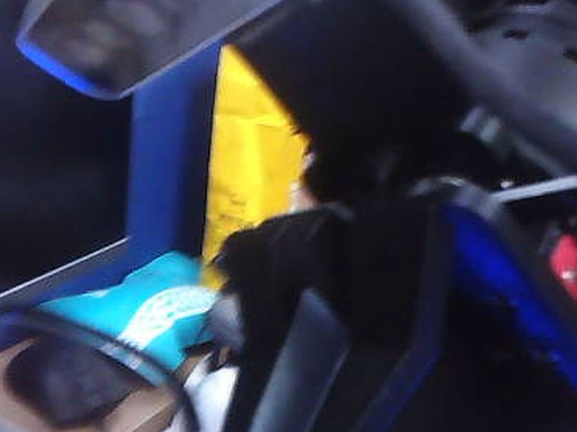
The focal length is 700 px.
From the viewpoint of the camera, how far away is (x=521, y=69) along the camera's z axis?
15.1 cm

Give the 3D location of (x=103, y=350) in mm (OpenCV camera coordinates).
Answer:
(-164, 120, 641)

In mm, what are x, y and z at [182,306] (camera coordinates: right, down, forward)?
(-105, 91, 714)

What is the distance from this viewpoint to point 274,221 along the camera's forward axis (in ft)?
0.52

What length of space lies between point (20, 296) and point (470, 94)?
17.19 inches

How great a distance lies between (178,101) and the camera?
789mm

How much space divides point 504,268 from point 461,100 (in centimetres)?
3.3

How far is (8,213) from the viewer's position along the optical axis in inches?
18.27

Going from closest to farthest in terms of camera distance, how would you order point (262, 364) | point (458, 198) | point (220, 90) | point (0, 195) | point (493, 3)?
point (458, 198)
point (262, 364)
point (493, 3)
point (0, 195)
point (220, 90)

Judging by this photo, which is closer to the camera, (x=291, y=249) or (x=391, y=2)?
(x=391, y=2)

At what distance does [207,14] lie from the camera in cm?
11.7

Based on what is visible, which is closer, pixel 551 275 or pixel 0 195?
pixel 551 275

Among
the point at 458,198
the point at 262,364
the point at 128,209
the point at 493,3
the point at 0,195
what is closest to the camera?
the point at 458,198

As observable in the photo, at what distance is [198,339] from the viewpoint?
0.70 m

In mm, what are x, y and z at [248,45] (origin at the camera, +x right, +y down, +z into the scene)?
(-8, -33, 140)

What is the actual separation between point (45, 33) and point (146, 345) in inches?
21.87

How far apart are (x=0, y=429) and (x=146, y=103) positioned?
0.34m

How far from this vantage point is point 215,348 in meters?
0.70

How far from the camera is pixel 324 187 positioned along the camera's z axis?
6.42 inches

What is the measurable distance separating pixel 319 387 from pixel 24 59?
1.228ft

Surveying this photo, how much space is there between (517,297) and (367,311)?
0.083 ft

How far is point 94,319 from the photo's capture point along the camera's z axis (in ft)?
2.22

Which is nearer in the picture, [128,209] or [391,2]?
[391,2]
